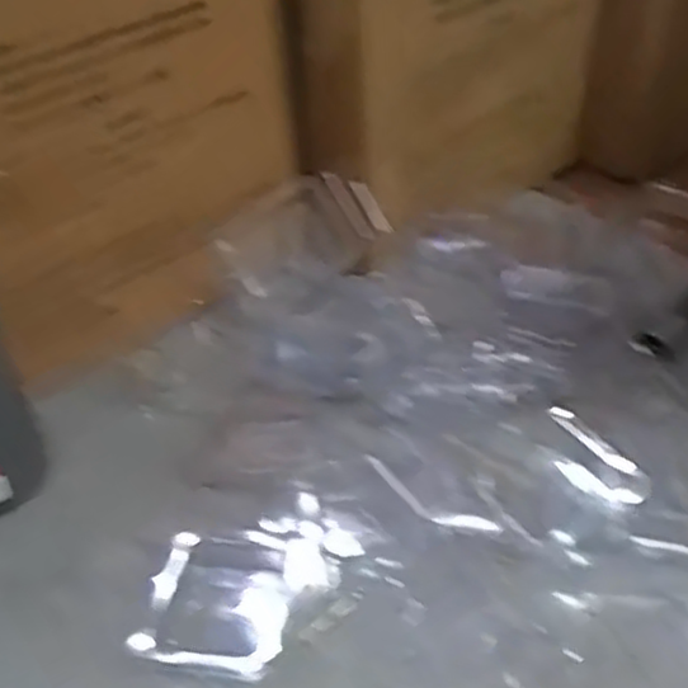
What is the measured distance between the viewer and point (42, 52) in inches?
21.92

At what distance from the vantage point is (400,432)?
574 mm

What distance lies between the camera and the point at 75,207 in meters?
0.625

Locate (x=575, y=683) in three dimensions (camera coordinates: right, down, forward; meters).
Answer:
(0.112, 0.165, 0.457)

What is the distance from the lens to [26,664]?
1.564 ft

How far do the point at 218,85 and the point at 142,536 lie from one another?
1.021 feet

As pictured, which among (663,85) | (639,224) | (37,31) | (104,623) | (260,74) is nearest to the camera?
(104,623)

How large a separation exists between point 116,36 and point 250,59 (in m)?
0.104

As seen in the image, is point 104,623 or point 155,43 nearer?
point 104,623

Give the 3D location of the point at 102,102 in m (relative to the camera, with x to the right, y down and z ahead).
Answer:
(-0.157, -0.157, 0.605)

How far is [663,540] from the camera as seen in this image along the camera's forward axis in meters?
0.513

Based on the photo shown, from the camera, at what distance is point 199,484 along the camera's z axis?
579 millimetres

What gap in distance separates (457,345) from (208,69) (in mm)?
254

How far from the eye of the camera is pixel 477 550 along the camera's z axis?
514 mm

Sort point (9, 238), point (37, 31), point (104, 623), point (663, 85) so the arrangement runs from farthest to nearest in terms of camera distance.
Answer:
point (663, 85), point (9, 238), point (37, 31), point (104, 623)

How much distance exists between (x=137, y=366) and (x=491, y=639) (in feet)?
1.111

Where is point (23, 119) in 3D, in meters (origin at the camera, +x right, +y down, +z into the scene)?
(-0.200, -0.140, 0.577)

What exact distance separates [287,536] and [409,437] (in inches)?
3.93

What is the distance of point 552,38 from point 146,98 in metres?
0.343

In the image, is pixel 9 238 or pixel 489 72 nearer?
pixel 9 238

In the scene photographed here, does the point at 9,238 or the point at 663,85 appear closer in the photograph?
the point at 9,238

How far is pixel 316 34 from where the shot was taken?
2.196 feet

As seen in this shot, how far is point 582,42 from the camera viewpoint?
31.58 inches
